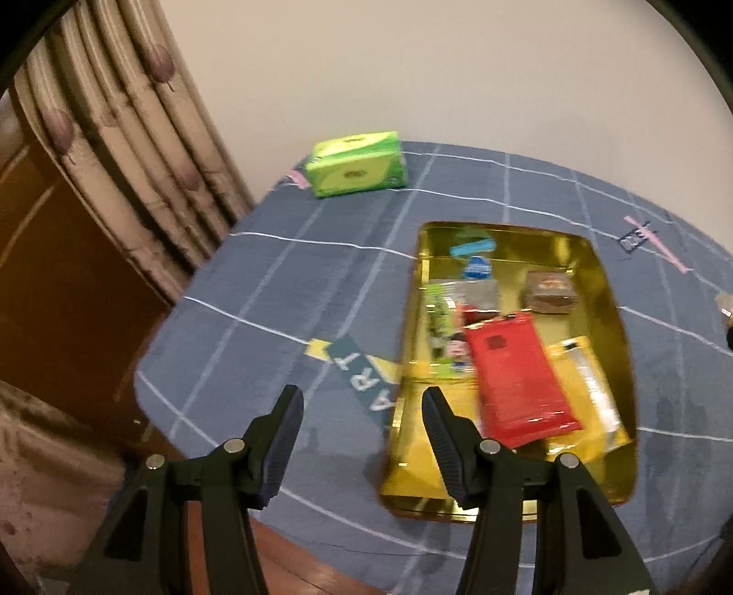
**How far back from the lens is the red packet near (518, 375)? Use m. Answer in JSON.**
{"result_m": 0.160}

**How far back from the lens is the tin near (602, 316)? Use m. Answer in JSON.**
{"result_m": 0.180}

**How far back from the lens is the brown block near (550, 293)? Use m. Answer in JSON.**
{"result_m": 0.207}

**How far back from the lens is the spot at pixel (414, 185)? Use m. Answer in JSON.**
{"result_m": 0.365}

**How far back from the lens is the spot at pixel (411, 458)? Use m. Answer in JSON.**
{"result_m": 0.150}

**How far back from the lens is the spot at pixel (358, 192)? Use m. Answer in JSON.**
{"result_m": 0.379}

